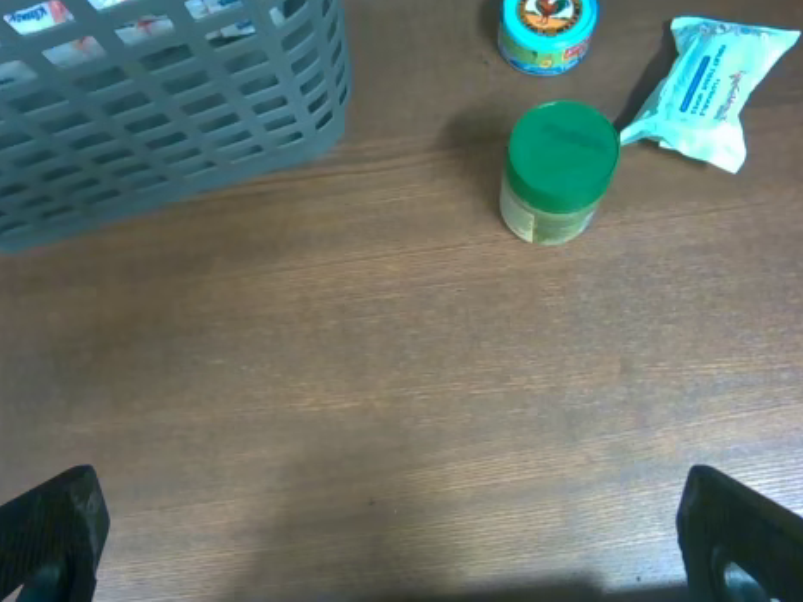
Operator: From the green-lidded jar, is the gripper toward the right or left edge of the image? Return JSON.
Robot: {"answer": "left"}
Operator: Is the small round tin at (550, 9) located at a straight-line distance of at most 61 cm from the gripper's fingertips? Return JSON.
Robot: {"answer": true}
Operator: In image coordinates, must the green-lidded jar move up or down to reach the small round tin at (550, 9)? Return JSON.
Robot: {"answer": "up"}
